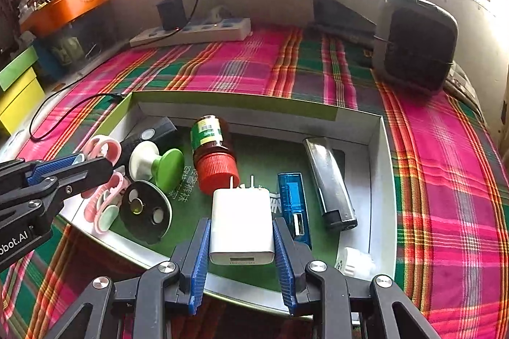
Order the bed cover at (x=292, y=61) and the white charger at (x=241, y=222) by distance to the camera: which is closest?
The white charger

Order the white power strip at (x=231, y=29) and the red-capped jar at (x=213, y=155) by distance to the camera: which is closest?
The red-capped jar

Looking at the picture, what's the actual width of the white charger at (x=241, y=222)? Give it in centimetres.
3 cm

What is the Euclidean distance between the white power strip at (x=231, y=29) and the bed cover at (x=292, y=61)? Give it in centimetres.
14 cm

